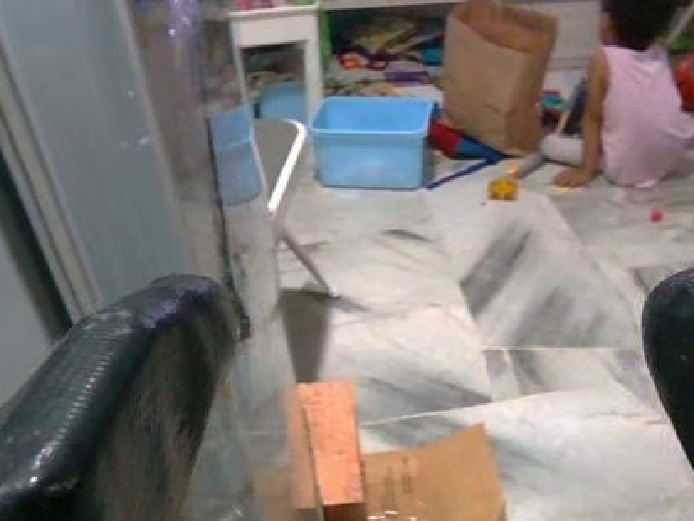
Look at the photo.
Looking at this photo, what's the depth of the surface at column 617, row 437?
Answer:
Approx. 106 centimeters
closest to cam between the surface at column 693, row 389 and the surface at column 562, row 476?
Answer:
The surface at column 693, row 389
Checking: how far is the surface at column 689, row 444 from my camera right now?
Answer:
Approx. 9 centimeters
